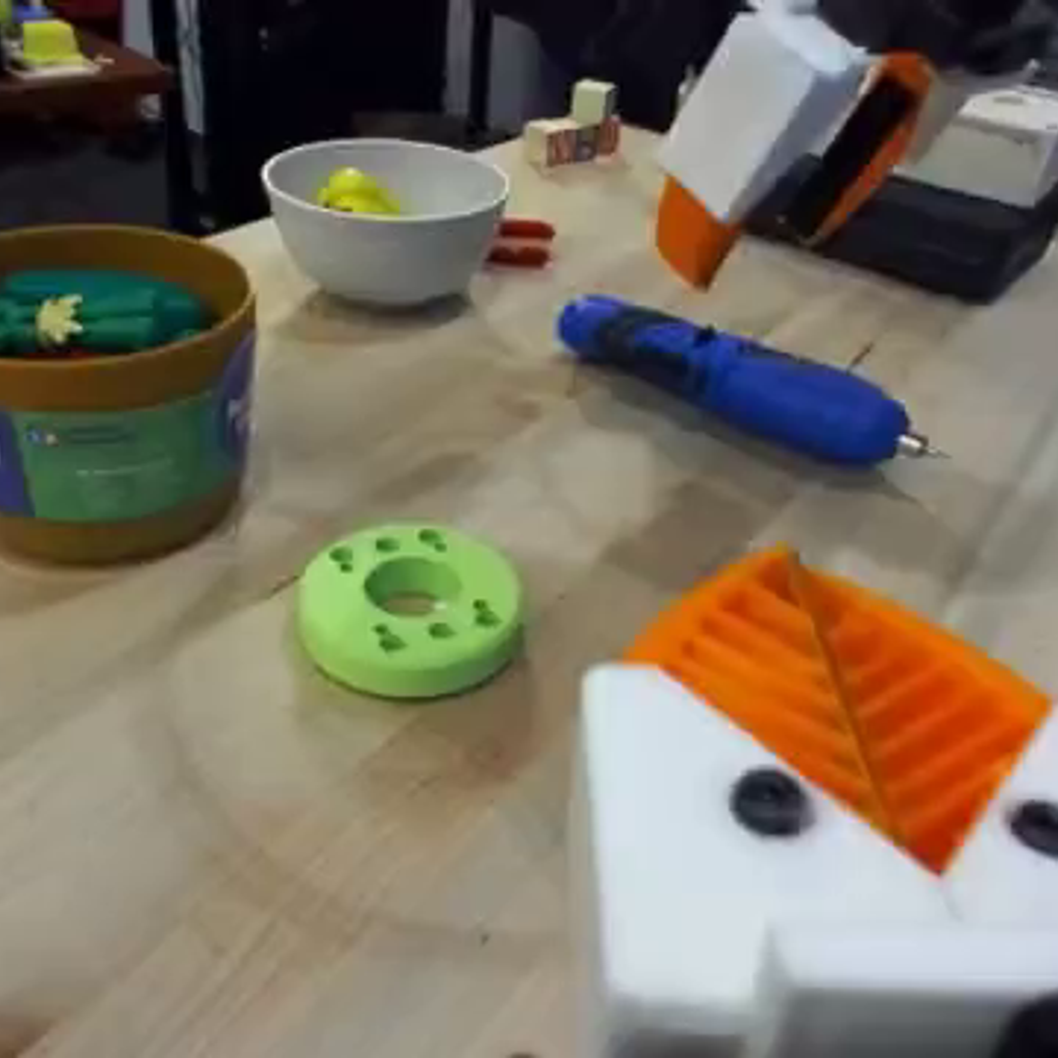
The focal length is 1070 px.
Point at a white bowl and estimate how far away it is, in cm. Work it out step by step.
Pixel: (407, 260)
Opposite edges: (277, 221), (498, 221)
Size in pixels = 498 - 277 = 221 px
Physical size: about 12.8 cm
Depth = focal length * physical size / size in pixels = 1070 * 12.8 / 221 = 62.0 cm
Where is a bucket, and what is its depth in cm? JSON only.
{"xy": [86, 445], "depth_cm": 40.3}
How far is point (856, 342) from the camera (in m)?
0.693
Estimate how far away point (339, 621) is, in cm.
39.9
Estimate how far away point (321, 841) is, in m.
0.343
